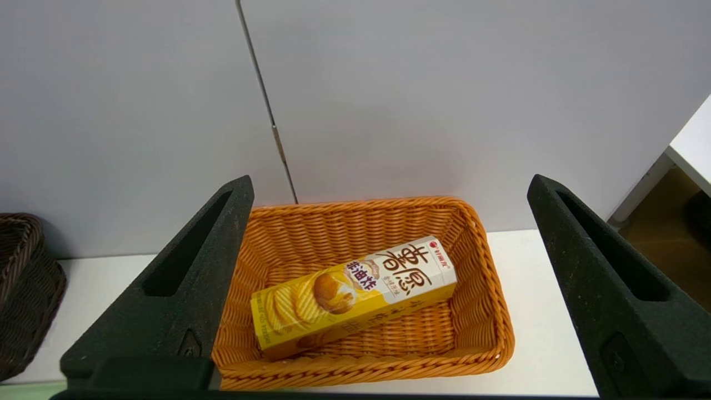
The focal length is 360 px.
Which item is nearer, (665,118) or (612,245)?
(612,245)

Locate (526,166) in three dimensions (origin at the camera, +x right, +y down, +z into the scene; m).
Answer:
(0.194, -0.041, 0.416)

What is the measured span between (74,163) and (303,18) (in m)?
0.29

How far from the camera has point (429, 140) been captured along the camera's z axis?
0.38 metres

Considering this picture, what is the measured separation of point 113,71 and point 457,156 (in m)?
0.33

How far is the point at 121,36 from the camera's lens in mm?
277

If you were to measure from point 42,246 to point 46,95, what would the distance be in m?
0.21

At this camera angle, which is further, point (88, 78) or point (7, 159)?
point (7, 159)

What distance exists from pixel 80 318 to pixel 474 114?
1.726 feet

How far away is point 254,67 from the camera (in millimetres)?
304

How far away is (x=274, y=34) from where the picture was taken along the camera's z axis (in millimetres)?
283

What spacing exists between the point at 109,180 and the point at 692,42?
0.58 meters

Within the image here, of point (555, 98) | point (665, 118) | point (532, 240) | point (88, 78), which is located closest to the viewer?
point (88, 78)

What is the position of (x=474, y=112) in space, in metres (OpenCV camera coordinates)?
(0.114, -0.088, 0.353)

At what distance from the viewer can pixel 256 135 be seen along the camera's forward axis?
356mm

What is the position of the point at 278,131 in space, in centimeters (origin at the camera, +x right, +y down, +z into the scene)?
(-8.0, -7.0, 35.6)

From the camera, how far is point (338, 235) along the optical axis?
45.4 centimetres

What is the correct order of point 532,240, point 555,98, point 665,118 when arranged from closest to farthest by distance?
point 555,98, point 665,118, point 532,240

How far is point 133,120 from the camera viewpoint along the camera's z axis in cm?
33.5

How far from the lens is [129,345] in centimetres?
6.1

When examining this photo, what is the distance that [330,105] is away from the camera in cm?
33.6

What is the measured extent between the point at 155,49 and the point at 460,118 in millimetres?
275
